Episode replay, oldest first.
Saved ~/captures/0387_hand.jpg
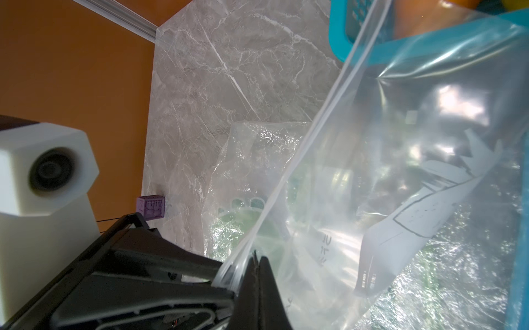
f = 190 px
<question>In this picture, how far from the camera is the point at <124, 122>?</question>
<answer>It's roughly 24.5 in from the lens.</answer>
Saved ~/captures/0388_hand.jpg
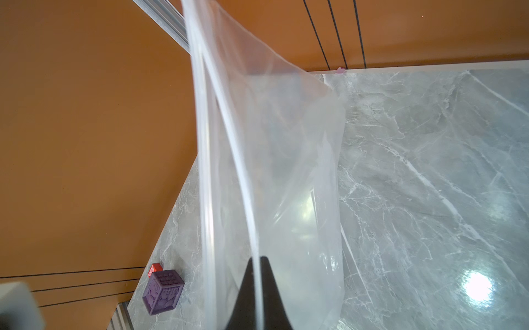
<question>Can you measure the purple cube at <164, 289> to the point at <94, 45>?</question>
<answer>I'd say 19.6 in.</answer>
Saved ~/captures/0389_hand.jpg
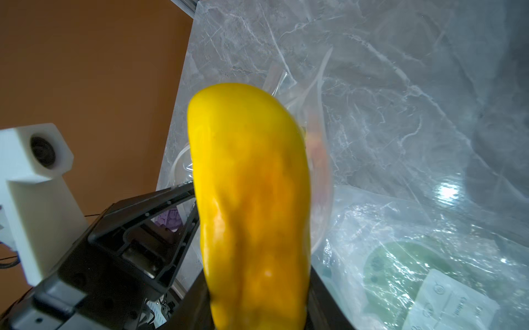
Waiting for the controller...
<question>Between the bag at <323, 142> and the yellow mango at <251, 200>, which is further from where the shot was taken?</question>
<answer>It's the bag.</answer>
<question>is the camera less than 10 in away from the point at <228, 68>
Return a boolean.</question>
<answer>false</answer>
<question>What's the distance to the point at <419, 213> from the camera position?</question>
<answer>Around 9.0 in.</answer>
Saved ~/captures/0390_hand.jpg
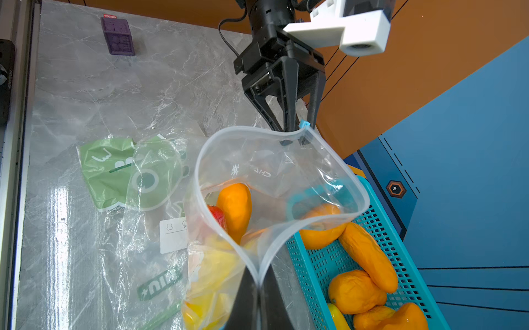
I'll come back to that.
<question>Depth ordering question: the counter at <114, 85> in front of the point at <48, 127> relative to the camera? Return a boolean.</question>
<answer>false</answer>
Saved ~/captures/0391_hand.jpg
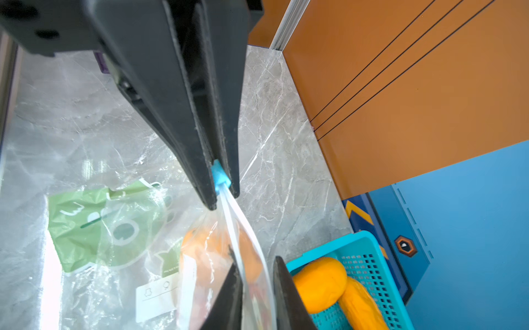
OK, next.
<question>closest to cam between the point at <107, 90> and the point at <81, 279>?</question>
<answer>The point at <81, 279> is the nearer one.</answer>
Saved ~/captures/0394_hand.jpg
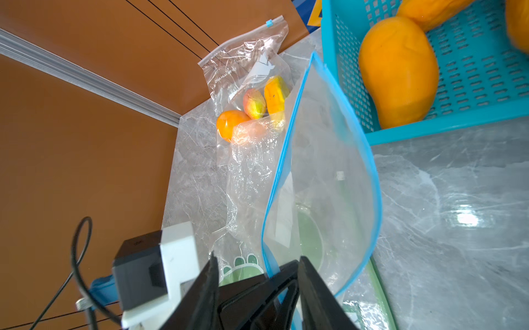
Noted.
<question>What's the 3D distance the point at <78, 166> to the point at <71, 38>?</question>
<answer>It's about 12.9 in.</answer>
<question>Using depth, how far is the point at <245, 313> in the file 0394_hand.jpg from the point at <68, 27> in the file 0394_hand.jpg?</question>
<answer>approx 27.3 in</answer>
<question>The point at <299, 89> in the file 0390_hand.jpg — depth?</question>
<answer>Approximately 9.2 in.</answer>
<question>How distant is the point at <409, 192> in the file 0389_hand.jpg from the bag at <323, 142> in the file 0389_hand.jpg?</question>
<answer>Close to 4.9 in.</answer>
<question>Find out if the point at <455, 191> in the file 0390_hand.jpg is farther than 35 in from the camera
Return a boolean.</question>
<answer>false</answer>
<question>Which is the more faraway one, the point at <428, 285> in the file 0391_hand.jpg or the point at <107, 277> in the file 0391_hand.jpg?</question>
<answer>The point at <428, 285> in the file 0391_hand.jpg.</answer>
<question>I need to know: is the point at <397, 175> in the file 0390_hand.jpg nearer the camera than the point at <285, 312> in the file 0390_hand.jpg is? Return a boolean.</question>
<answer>false</answer>
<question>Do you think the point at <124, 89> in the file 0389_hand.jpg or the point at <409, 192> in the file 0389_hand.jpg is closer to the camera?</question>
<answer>The point at <409, 192> in the file 0389_hand.jpg.</answer>
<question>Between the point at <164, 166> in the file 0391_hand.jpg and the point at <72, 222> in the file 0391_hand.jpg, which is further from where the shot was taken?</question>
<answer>The point at <164, 166> in the file 0391_hand.jpg, it's more distant.</answer>
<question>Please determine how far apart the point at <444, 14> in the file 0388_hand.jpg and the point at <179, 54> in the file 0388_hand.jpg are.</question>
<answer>21.0 in or so.</answer>
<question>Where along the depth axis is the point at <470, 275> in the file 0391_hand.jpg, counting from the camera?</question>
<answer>The camera is 13.8 in from the point at <470, 275> in the file 0391_hand.jpg.</answer>
